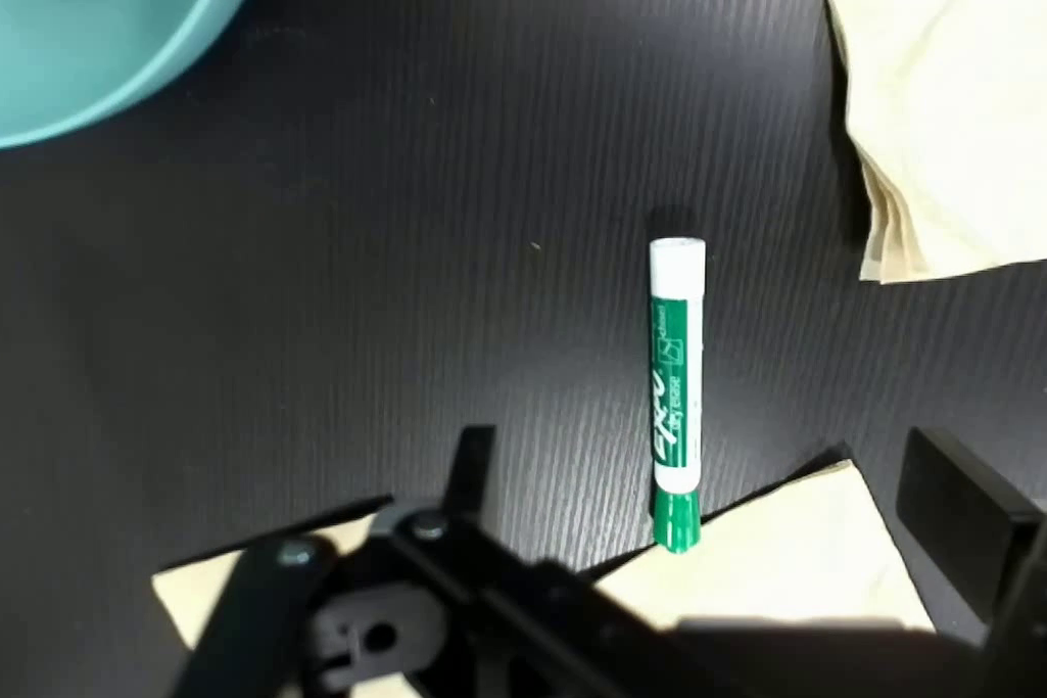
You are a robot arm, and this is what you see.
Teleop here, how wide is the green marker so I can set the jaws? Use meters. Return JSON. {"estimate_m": 0.018}
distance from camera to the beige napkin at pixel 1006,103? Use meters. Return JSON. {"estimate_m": 0.247}
